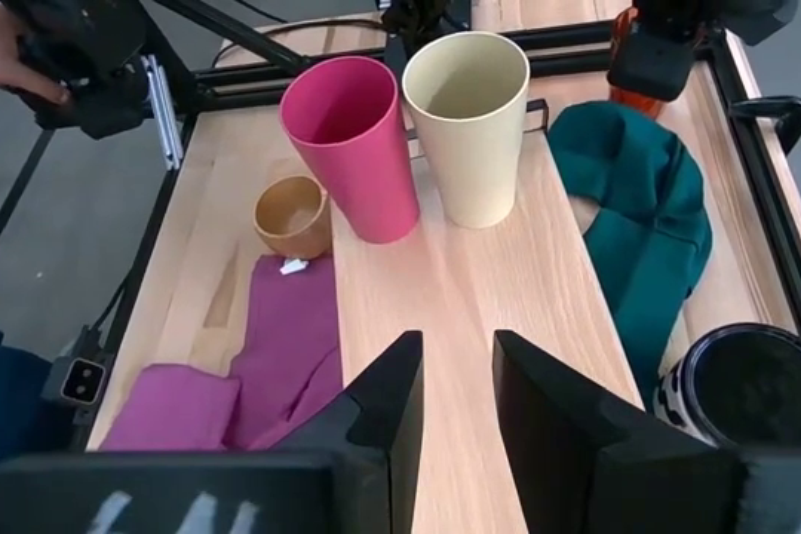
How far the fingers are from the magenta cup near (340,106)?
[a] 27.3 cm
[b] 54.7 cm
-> [a]
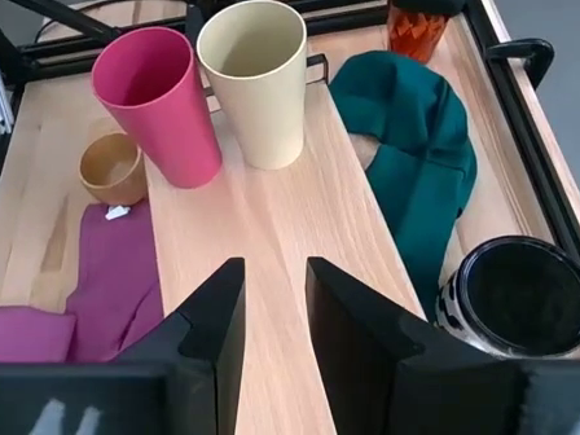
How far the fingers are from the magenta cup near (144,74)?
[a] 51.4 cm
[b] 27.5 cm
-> [b]
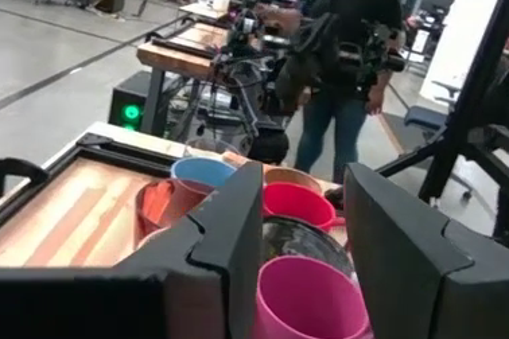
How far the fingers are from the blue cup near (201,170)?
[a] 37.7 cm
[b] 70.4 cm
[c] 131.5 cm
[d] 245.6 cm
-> [a]
